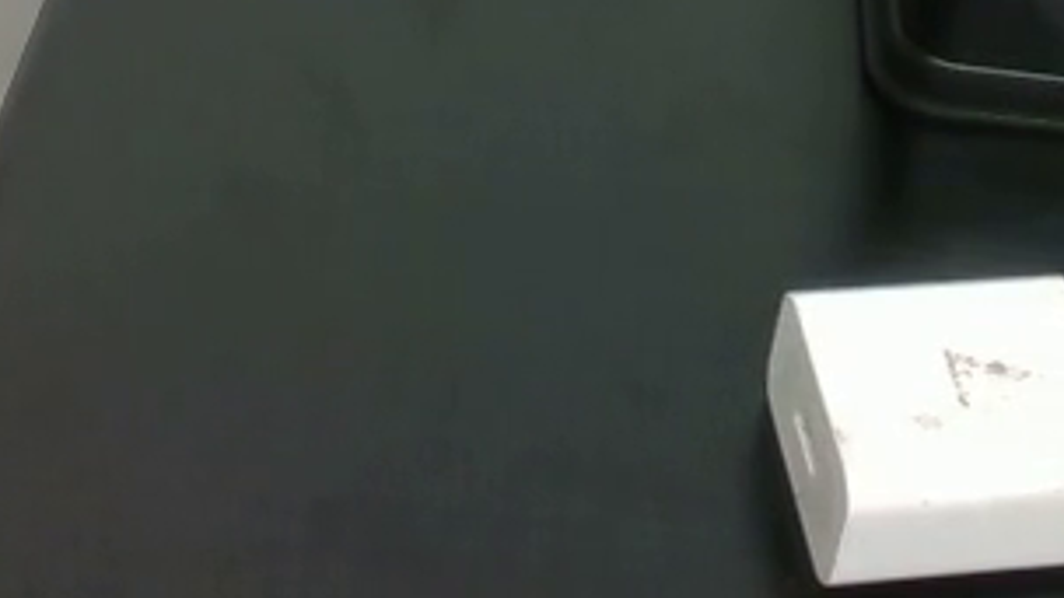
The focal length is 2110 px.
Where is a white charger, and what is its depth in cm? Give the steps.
Pixel: (957, 435)
Edges: (974, 280), (994, 569)
Size in the image = √((994 - 974)² + (569 - 280)²) = 290 px
True size ≈ 5.1 cm
Distance = focal length · true size / size in the image = 2110 · 5.1 / 290 = 37.1 cm
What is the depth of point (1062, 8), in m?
0.46
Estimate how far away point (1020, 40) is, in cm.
45.8
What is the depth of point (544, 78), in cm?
46.0
